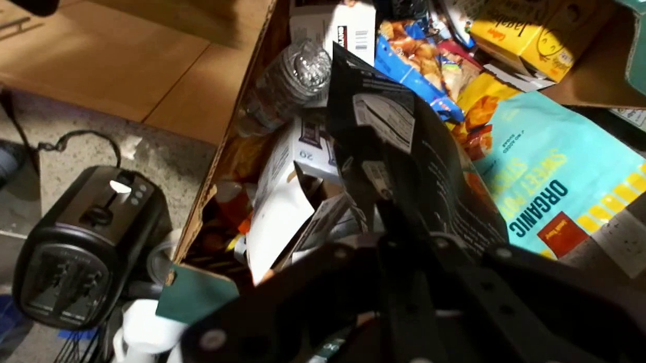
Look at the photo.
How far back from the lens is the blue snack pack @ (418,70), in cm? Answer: 49.5cm
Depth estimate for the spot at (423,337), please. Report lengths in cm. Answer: 7.7cm
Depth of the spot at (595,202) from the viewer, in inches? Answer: 16.5in
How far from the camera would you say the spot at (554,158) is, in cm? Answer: 45.3cm
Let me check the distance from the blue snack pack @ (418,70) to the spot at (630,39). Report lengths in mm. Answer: 248mm
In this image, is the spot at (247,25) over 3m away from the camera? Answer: no
